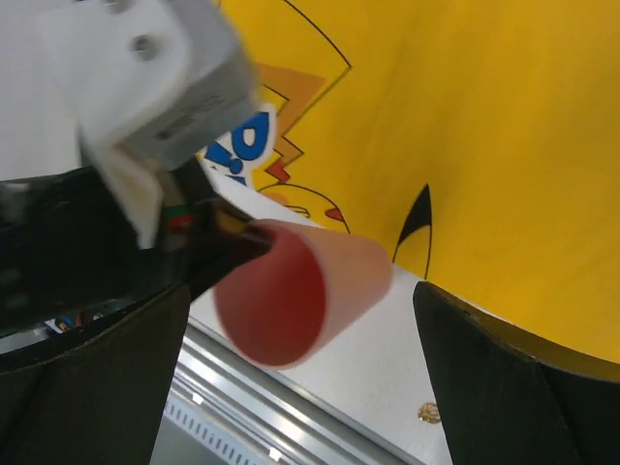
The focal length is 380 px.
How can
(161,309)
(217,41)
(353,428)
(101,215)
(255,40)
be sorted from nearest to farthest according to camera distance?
(217,41) → (161,309) → (101,215) → (255,40) → (353,428)

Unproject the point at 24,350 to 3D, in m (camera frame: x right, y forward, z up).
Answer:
(-0.063, 0.083, -0.025)

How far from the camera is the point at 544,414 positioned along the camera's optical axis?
6.9 centimetres

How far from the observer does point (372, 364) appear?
38.7 centimetres

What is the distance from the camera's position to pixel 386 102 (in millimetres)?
338

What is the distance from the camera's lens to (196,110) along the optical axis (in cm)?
11.4

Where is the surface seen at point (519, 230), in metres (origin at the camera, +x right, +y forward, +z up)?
(0.174, 0.313, 0.005)

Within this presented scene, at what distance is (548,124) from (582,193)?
6.0 centimetres

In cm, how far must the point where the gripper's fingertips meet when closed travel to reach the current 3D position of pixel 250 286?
11.4

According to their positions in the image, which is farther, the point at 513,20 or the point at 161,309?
the point at 513,20

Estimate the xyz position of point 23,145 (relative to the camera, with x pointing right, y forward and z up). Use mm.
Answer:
(-411, 539, 129)

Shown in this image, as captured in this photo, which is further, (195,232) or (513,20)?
(513,20)

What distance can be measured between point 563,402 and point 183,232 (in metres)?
0.130

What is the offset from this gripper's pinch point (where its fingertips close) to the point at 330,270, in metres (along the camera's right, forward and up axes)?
(0.015, 0.055, 0.001)

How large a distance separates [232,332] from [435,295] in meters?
0.144

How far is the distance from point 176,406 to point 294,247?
0.357m

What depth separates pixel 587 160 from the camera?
0.941 ft

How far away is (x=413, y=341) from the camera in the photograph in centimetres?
36.6

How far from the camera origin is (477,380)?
0.315 feet

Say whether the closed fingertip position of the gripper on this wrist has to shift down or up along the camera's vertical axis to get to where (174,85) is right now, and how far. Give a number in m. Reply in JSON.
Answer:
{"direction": "up", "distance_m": 0.059}

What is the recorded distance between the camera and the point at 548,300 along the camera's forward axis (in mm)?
314

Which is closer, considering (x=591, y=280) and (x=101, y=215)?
(x=101, y=215)

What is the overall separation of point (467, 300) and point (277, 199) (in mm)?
208

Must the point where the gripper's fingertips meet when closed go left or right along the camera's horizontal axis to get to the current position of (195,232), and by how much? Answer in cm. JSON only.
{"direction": "left", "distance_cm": 4.6}

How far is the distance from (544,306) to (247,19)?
38.4 centimetres

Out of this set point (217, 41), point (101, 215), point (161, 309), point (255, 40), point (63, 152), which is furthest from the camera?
point (63, 152)

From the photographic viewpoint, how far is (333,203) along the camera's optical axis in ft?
1.224
